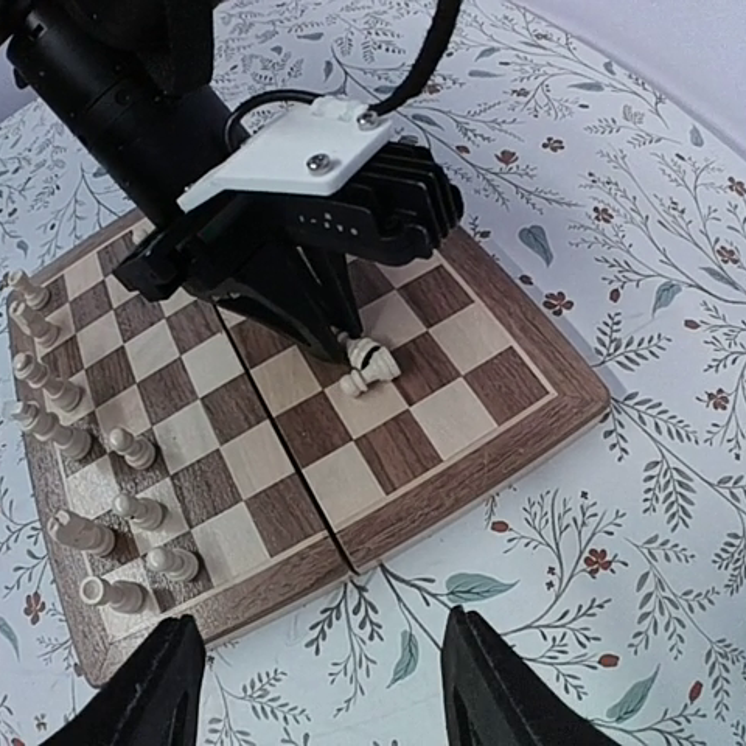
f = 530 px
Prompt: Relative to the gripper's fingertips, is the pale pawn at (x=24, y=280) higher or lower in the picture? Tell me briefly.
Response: The pale pawn at (x=24, y=280) is higher in the picture.

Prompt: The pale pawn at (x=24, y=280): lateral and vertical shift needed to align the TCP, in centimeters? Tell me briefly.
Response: Adjust 19.1 cm left and 0.7 cm up.

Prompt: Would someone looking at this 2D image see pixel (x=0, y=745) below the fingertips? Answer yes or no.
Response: Yes.

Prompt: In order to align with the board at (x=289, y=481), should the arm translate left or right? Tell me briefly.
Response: Confirmed: left.

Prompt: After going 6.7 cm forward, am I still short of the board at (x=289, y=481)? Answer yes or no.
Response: Yes.

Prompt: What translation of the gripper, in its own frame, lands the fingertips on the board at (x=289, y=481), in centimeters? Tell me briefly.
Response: You'd move 1.0 cm left, 6.0 cm down and 13.1 cm forward.

